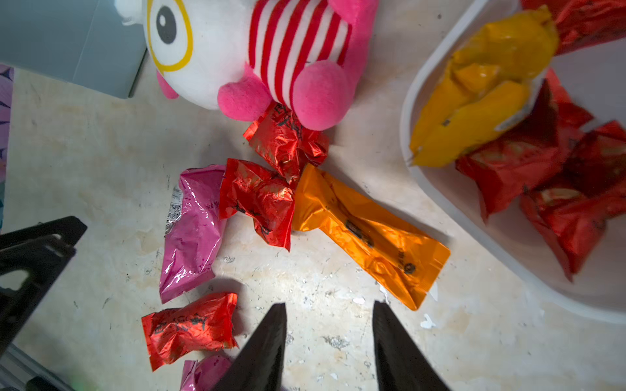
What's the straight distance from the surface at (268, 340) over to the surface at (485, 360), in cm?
20.1cm
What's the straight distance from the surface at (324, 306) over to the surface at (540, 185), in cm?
18.4cm
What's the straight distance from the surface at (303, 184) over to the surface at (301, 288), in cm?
10.3cm
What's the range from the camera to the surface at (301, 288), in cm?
21.8cm
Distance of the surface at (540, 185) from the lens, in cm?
13.4cm
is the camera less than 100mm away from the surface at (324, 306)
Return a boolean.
false
